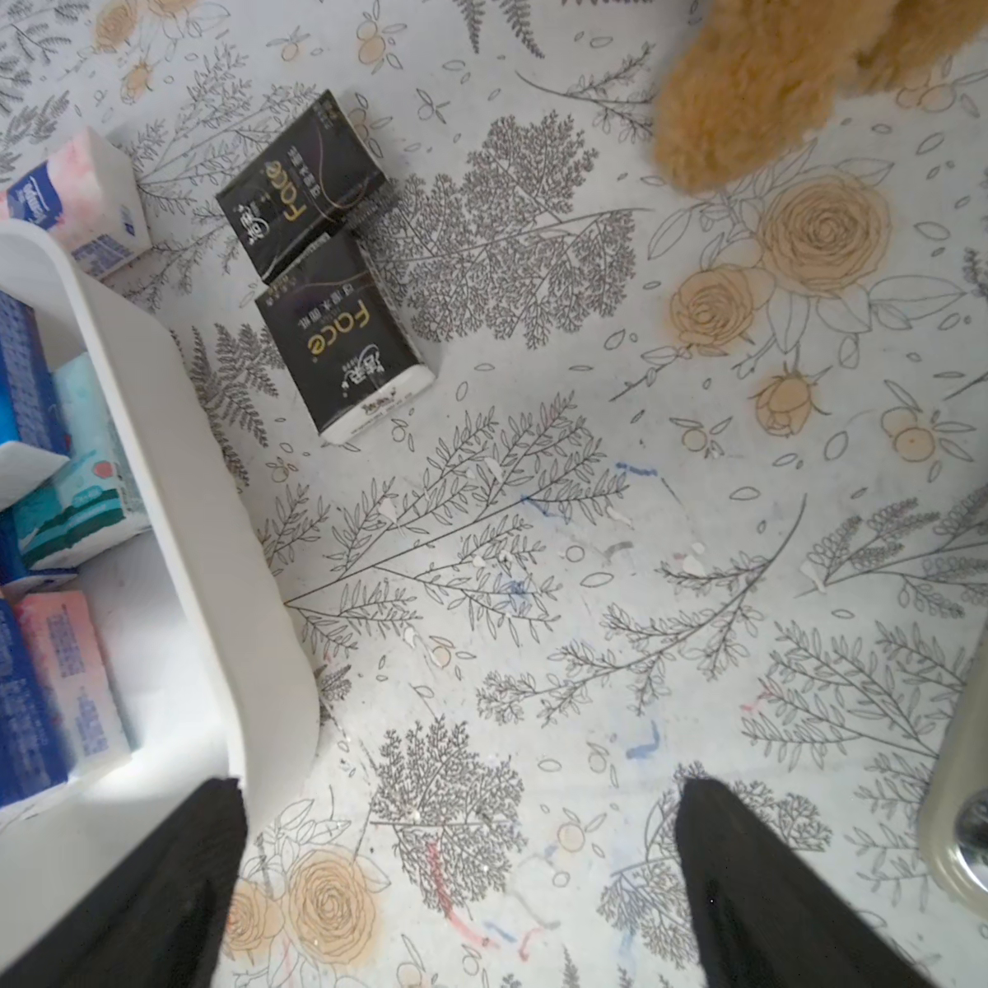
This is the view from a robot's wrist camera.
Which side of the gripper, right or left, faces away from the brown teddy bear at (766,67) in the camera image?
A) left
B) right
A) left
Suppose a grasp at the current spot misses the brown teddy bear at (766,67). Seen from the camera, which side of the empty grasp is the brown teddy bear at (766,67) on, right or left?
A) right
B) left
A) right
